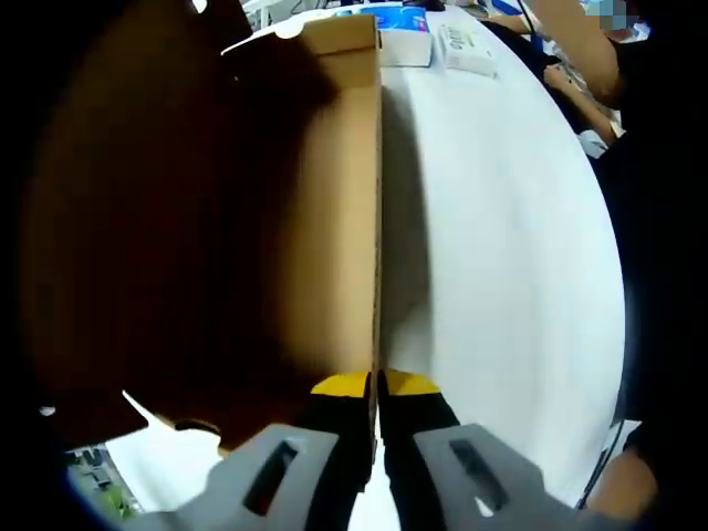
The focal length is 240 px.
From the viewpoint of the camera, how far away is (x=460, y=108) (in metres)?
0.184

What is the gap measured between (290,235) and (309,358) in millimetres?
91

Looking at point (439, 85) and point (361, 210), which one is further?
point (439, 85)

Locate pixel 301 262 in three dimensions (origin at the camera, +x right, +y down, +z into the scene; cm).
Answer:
(-5.0, -0.4, 16.2)

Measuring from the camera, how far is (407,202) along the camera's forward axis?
0.562 ft

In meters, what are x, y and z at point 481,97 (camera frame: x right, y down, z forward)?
(0.122, -0.188, 0.186)

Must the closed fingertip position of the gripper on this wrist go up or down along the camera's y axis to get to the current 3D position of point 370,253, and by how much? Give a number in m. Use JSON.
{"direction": "up", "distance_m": 0.060}

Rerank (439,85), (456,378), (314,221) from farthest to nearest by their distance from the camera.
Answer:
(439,85) → (314,221) → (456,378)

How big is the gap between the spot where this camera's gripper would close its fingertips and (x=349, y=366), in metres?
0.030

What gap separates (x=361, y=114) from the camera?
0.602 ft

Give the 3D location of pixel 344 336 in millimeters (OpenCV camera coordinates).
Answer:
(-18, 45, 151)

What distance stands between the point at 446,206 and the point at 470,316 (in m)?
0.084

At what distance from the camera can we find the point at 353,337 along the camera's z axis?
0.493 feet

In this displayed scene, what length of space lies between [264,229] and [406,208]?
111mm

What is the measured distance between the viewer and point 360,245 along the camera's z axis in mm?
162

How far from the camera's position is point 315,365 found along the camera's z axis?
5.86 inches

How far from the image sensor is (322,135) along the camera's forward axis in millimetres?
181

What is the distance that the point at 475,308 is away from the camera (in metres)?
0.153

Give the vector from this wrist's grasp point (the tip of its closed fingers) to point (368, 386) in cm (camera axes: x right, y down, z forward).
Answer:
(0.1, -0.1, -3.5)

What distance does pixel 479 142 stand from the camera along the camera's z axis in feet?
0.576

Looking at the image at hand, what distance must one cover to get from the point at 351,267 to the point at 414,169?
0.094m

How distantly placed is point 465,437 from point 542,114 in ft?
1.046

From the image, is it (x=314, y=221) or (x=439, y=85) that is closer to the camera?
(x=314, y=221)

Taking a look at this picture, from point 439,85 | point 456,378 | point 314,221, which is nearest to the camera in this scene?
point 456,378

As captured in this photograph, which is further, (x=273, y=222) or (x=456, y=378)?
(x=273, y=222)

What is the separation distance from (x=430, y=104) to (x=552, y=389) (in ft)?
0.943

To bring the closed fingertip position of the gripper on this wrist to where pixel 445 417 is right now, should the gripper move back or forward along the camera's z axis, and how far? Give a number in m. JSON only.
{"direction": "back", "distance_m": 0.059}
